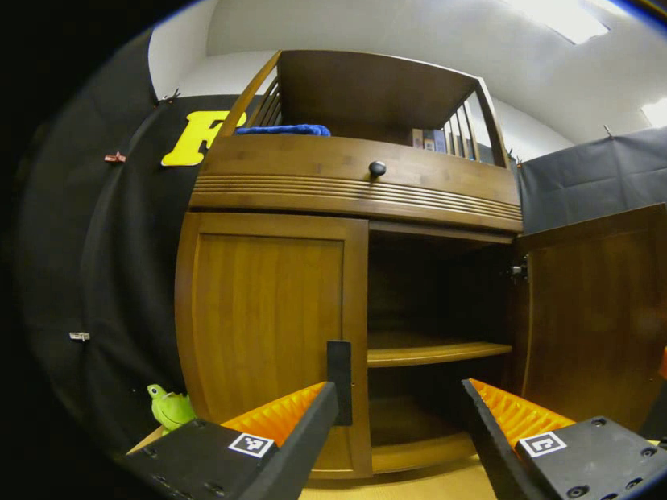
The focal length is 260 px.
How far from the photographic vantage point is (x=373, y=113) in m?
0.77

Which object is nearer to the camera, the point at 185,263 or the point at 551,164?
the point at 185,263

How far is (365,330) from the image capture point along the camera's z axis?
0.33m

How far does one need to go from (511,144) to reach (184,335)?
2.23m

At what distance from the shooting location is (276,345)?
1.050ft

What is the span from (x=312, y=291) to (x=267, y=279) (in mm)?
64

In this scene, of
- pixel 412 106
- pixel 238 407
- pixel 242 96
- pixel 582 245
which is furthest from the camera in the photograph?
pixel 412 106

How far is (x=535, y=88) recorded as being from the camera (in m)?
1.33

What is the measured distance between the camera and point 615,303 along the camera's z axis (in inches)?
6.34

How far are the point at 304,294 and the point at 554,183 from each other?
4.316ft

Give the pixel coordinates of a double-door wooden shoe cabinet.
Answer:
[358,204]

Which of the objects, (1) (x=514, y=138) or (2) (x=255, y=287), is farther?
(1) (x=514, y=138)

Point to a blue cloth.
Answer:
(281, 130)

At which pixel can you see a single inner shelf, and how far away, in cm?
[434,349], 37.2 cm

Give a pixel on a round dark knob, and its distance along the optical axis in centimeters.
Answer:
(377, 168), 34.7 centimeters

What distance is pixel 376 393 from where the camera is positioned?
64.0 centimetres

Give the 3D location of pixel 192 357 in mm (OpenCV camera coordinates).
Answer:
(-214, 163, 302)

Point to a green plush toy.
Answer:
[170,407]

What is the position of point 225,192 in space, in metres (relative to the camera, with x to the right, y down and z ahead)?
(-0.162, -0.094, 0.348)

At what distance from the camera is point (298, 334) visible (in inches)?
12.73

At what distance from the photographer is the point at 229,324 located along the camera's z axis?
32.1cm

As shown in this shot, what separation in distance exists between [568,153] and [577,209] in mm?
373
